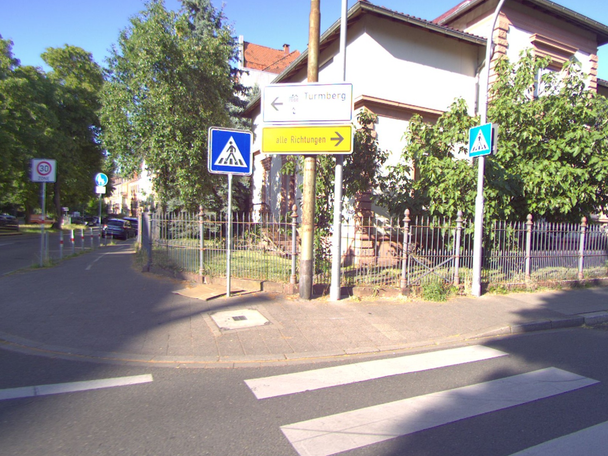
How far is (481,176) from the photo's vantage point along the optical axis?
9854 mm

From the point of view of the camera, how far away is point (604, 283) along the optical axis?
9.80 meters

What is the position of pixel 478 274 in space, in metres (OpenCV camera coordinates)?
(4.30, 1.10, 9.25)

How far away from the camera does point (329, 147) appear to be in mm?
6775

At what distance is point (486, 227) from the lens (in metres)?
8.92

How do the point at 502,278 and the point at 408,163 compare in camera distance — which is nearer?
the point at 502,278

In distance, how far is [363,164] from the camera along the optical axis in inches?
326

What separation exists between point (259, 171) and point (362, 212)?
394 inches

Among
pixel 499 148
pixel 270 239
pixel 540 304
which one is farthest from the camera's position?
pixel 270 239

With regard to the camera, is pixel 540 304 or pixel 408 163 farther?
pixel 408 163

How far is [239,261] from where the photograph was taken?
1048 cm

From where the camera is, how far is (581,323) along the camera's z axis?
674 centimetres

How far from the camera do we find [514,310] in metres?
6.82

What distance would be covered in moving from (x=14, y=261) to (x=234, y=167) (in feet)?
32.0

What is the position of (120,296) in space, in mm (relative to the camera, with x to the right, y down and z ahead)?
(-3397, 1212, 6944)

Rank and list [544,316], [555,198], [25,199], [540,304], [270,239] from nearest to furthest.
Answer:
[544,316] < [540,304] < [555,198] < [270,239] < [25,199]

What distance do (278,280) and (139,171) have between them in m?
7.18

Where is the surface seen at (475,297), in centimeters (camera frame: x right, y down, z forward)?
(345, 135, 757)

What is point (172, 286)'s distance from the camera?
303 inches

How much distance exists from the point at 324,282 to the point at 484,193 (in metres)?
4.63

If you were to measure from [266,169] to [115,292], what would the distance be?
13.1m

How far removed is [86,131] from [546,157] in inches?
1369
